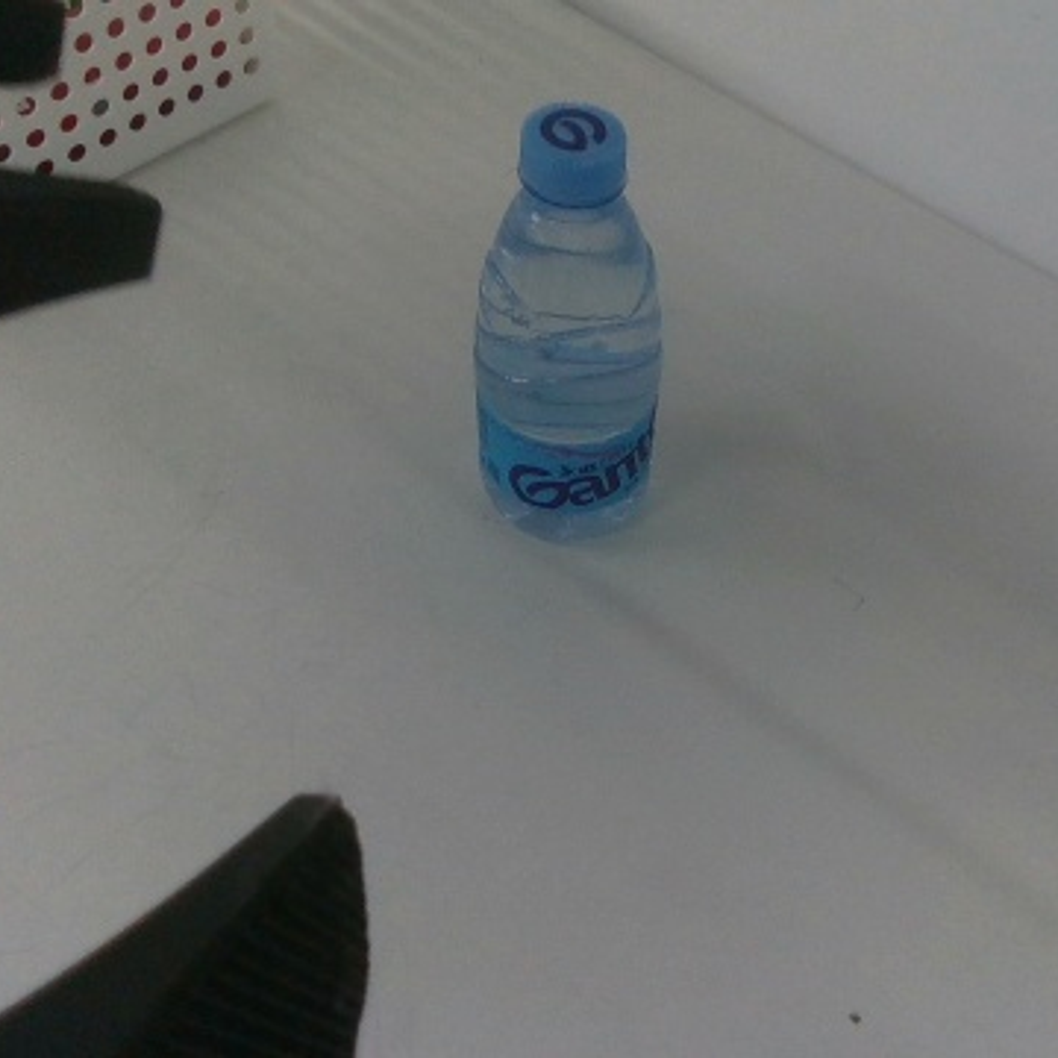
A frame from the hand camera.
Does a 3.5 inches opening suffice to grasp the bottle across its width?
Yes
